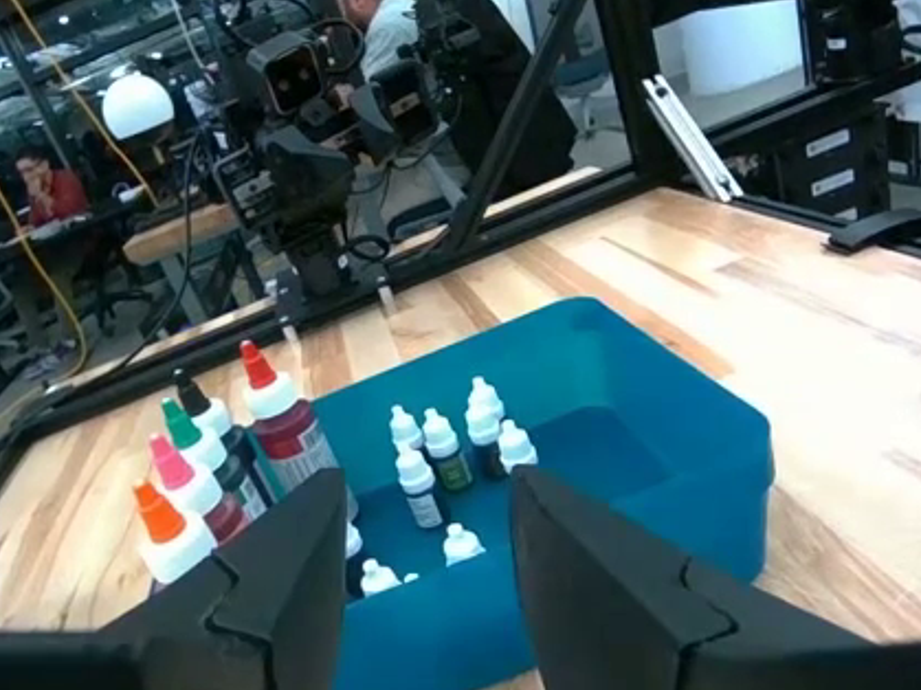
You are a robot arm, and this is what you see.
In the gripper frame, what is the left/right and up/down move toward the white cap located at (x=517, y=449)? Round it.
To line the gripper up with the white cap located at (x=517, y=449) in its own frame, it should move 7 centimetres to the right and 11 centimetres down.

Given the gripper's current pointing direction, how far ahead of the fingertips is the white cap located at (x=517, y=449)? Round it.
That'd be 25 centimetres.

